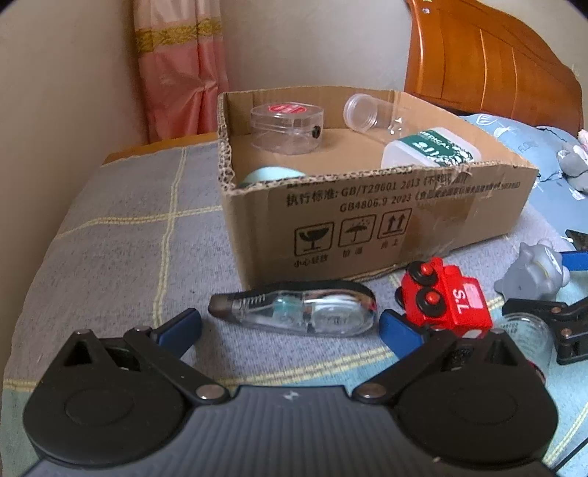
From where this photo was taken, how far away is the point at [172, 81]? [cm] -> 53.2
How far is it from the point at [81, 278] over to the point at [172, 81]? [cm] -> 58.0
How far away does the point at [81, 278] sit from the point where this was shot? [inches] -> 6.3
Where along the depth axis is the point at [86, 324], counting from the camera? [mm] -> 134
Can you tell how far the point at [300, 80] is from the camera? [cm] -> 87.2
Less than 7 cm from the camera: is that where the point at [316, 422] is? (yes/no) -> yes
